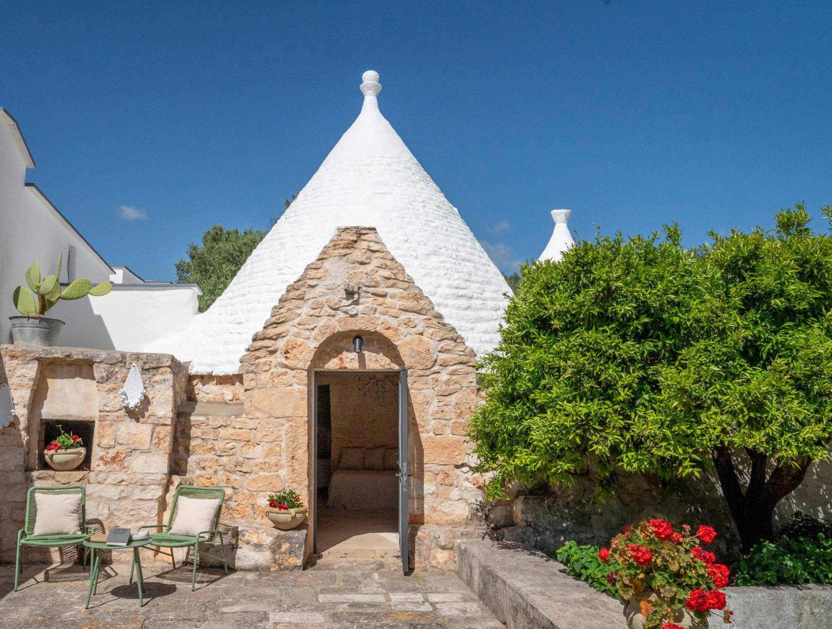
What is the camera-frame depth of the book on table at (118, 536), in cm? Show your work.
Opposite edges: (106, 536), (131, 536)
Physical size across the line of sight ≈ 20.4 cm
Size in pixels = 131 - 106 = 25 px
Focal length ≈ 640 px
Distance from the camera = focal length * physical size / size in pixels = 640 * 20.4 / 25 = 522.2 cm
